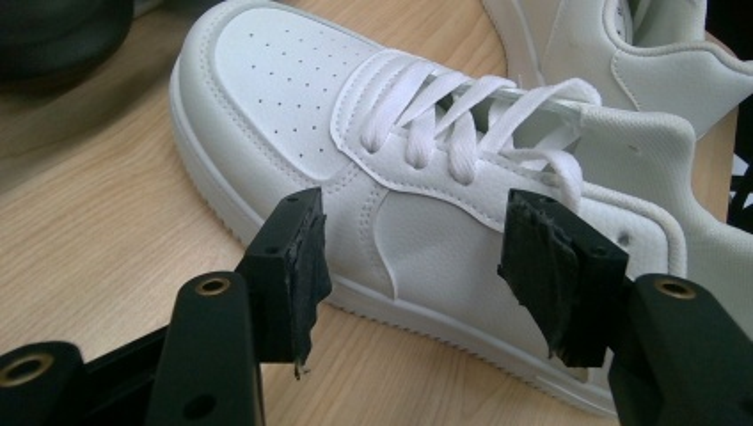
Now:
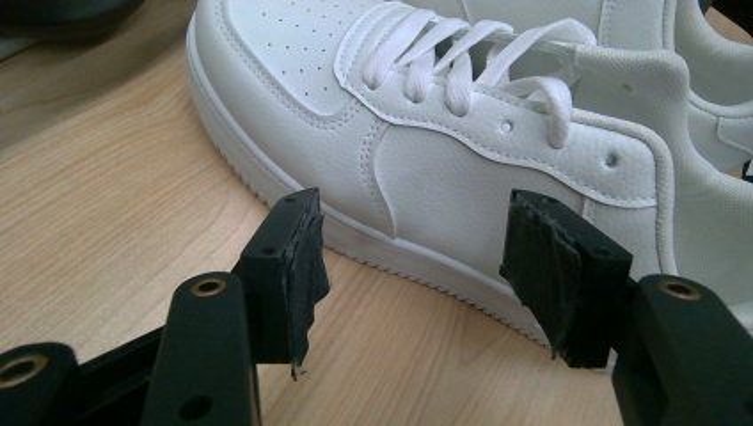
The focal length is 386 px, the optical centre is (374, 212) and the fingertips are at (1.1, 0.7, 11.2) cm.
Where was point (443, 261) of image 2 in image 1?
[444, 321]
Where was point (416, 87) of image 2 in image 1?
[418, 153]
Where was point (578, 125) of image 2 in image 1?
[588, 200]
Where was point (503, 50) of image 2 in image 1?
[507, 111]
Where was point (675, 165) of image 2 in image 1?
[685, 234]
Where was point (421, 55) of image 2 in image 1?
[421, 114]
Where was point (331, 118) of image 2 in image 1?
[327, 181]
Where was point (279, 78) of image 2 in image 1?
[271, 139]
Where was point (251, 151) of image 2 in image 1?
[242, 210]
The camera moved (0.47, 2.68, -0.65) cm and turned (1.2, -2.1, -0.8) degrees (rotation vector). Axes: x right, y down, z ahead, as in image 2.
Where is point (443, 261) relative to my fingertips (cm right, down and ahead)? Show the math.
Match in image 1: (444, 321)
Lens distortion: small
Without the rotation = (444, 321) rotated by (-1.2, 2.1, 0.8) degrees = (458, 332)
Shift in y = 332 − 261 = 71 px
Pixels from centre = 332 − 212 = 120 px
Depth = (focal length × move down − pixels from centre × move ahead) ÷ shift = (386 × 2.68 − 120 × (-0.65)) ÷ 71 = (1034.48 − (-78)) ÷ 71 = 1112.48 ÷ 71 = 15.7 cm
Right of the camera = (x − centre x) × depth ÷ focal length = (443 − 374) × 15.7 ÷ 386 = 2.8 cm
Down from the camera = (y − centre y) × depth ÷ focal length = (261 − 212) × 15.7 ÷ 386 = 2.0 cm
From the fingertips = (right, down, depth) − fingertips = (2.8, 2.0, 15.7) − (1.1, 0.7, 11.2) = (1.7, 1.3, 4.5) cm
If I closed now, would that point be between the fingertips? no
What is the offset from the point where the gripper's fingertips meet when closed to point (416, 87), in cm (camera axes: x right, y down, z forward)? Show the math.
Match in image 1: (418, 153)
Lens distortion: small
Without the rotation = (418, 153) rotated by (-1.2, 2.1, 0.8) degrees = (433, 162)
Shift in y = 162 − 87 = 75 px
Pixels from centre = 162 − 212 = -50 px
Depth = (focal length × move down − pixels from centre × move ahead) ÷ shift = (386 × 2.68 − (-50) × (-0.65)) ÷ 75 = (1034.48 − 32.5) ÷ 75 = 1001.98 ÷ 75 = 13.4 cm
Right of the camera = (x − centre x) × depth ÷ focal length = (416 − 374) × 13.4 ÷ 386 = 1.5 cm
Down from the camera = (y − centre y) × depth ÷ focal length = (87 − 212) × 13.4 ÷ 386 = -4.3 cm
From the fingertips = (right, down, depth) − fingertips = (1.5, -4.3, 13.4) − (1.1, 0.7, 11.2) = (0.4, -5.0, 2.2) cm
If I closed now, would that point be between the fingertips? no
